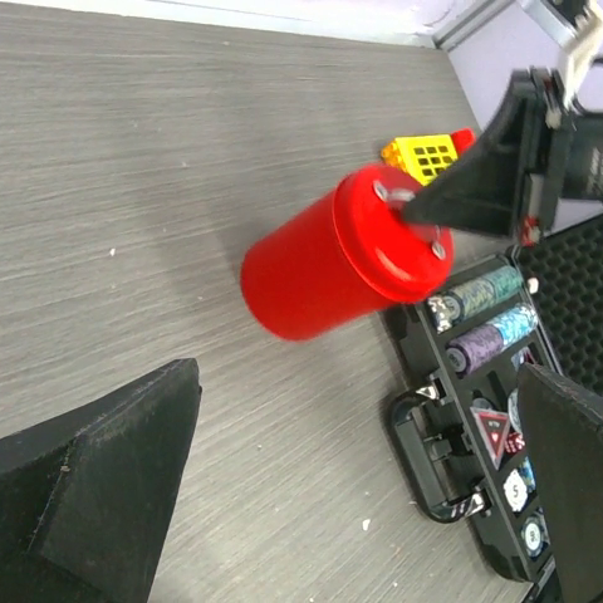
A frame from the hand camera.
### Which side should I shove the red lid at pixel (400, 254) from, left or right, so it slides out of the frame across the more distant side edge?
Right

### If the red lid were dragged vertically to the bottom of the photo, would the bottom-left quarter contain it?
No

